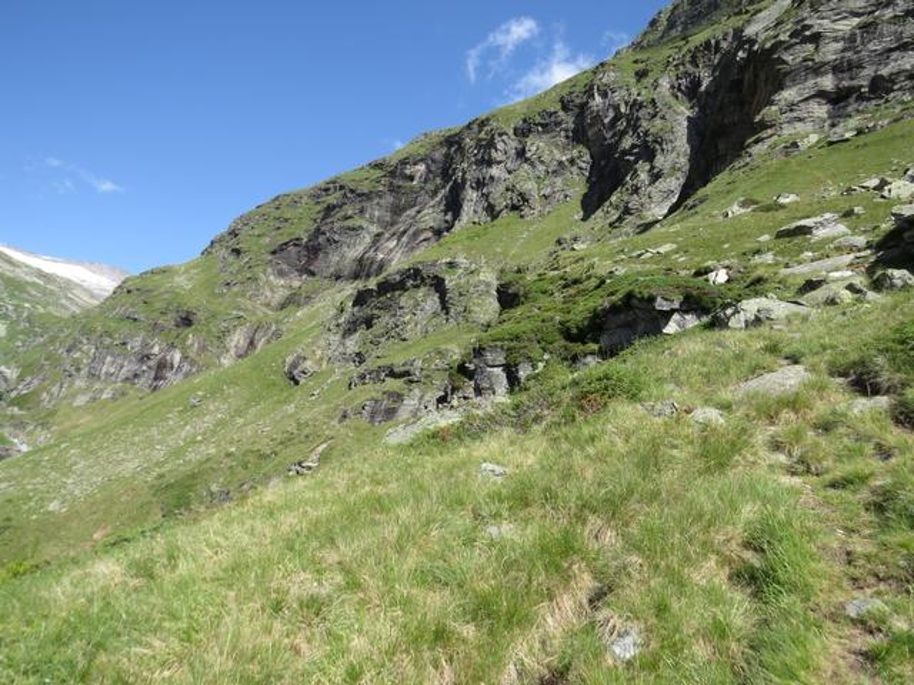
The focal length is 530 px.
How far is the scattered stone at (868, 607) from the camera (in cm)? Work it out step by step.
Opposite edges: (845, 613), (884, 604)
Real size ≈ 29.5 cm
Size in pixels = √((884 − 845)² + (613 − 604)²) = 40 px
Distance = focal length × real size ÷ size in pixels = 530 × 29.5 ÷ 40 = 390.9 cm
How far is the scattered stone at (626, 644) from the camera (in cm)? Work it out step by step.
Opposite edges: (612, 656), (641, 636)
Real size ≈ 26.4 cm
Size in pixels = √((641 − 612)² + (656 − 636)²) = 35 px
Distance = focal length × real size ÷ size in pixels = 530 × 26.4 ÷ 35 = 399.8 cm
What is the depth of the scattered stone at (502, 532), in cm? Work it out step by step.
Opposite edges: (485, 532), (515, 530)
Real size ≈ 32.5 cm
Size in pixels = √((515 − 485)² + (532 − 530)²) = 30 px
Distance = focal length × real size ÷ size in pixels = 530 × 32.5 ÷ 30 = 574.2 cm
